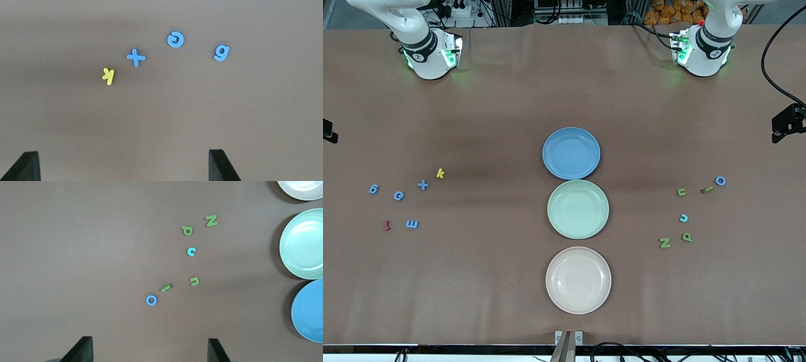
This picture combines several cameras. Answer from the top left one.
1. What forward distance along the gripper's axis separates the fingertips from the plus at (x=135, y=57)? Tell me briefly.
Approximately 416mm.
